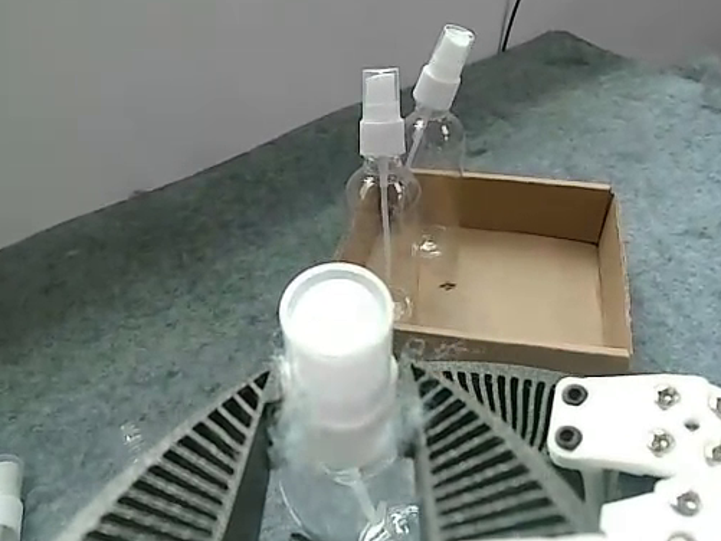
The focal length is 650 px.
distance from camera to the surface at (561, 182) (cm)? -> about 42.0 cm
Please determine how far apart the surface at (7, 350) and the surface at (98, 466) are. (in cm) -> about 11.2 cm
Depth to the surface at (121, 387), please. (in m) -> about 0.354 m
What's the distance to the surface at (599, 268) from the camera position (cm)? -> about 41.0 cm
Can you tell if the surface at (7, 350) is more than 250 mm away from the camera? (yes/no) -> yes
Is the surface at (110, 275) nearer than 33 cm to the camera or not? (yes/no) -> no
